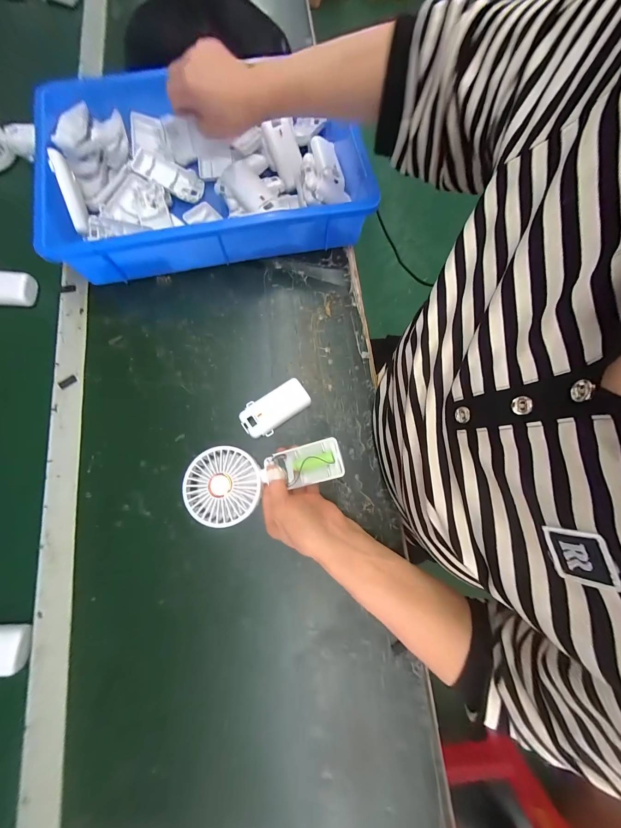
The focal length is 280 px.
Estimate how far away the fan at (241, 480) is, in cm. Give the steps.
Edge pixels: (184, 506), (335, 438)
True size ≈ 18.9 cm
Size in pixels = sqrt((335 - 184)^2 + (506 - 438)^2) = 166 px
Distance from the camera = focal length * true size / size in pixels = 280 * 18.9 / 166 = 31.9 cm
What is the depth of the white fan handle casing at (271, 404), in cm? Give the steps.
Edge pixels: (243, 429), (305, 390)
True size ≈ 9.7 cm
Size in pixels = sqrt((305 - 243)^2 + (429 - 390)^2) = 73 px
Distance from the camera = focal length * true size / size in pixels = 280 * 9.7 / 73 = 37.2 cm
